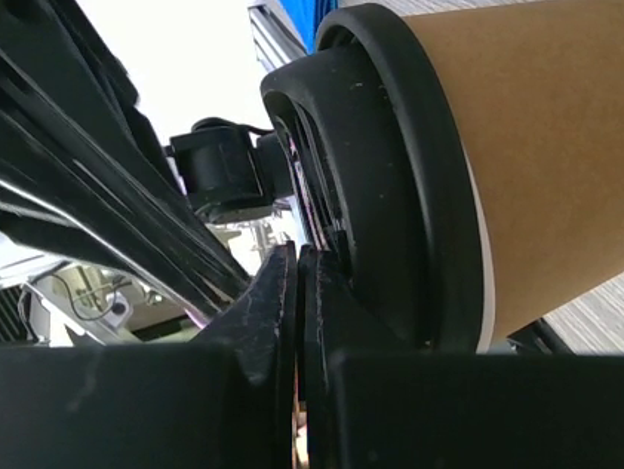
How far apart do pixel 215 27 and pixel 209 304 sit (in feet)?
2.289

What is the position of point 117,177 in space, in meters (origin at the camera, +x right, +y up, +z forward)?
(-0.044, 0.013, 0.131)

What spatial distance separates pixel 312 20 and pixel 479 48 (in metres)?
0.335

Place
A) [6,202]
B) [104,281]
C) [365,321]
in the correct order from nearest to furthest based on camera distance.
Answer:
1. [365,321]
2. [6,202]
3. [104,281]

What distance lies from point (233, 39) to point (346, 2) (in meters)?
0.421

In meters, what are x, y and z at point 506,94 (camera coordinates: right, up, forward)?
(0.037, 0.026, 0.107)

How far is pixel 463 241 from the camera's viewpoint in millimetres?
102

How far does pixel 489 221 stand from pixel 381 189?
0.020 metres

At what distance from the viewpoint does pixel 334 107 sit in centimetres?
10.9

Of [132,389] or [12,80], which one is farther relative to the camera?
[12,80]

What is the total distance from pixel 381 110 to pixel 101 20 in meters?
0.711

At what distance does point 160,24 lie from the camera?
73.8 cm

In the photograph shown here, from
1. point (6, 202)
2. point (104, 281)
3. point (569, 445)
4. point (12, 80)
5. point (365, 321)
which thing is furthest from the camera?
point (104, 281)

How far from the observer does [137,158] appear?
13.3 cm

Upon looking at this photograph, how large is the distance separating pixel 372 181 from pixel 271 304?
2.8cm

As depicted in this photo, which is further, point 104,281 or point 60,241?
point 104,281

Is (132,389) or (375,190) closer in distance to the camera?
(132,389)

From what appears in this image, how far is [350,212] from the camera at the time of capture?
106mm

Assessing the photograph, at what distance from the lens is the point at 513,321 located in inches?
4.58

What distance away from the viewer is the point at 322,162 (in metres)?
0.120

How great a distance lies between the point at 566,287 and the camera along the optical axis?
0.118 m

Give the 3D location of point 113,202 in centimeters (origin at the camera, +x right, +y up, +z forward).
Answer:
(-4.5, 0.7, 13.2)

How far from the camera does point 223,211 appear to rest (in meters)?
0.498
